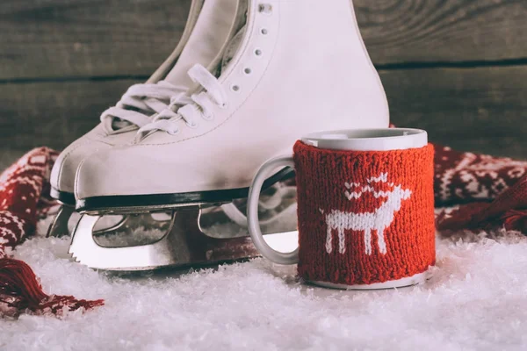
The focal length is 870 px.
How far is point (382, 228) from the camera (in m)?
0.548
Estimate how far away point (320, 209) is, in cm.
55.8
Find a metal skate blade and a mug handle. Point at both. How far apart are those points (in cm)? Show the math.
Metal skate blade: pixel (161, 250), depth ≈ 60.9 cm
Mug handle: pixel (255, 213), depth ≈ 58.2 cm
Gap in the image plane ≈ 7.1 cm
Depth gap = 60.9 − 58.2 = 2.7 cm
Distance = √(gap in the image plane² + depth gap²) = √(7.1² + 2.7²) = 7.6 cm
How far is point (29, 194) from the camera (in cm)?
73.5
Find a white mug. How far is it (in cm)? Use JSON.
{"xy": [349, 202], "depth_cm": 54.7}
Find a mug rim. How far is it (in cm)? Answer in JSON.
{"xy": [368, 139], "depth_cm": 54.7}
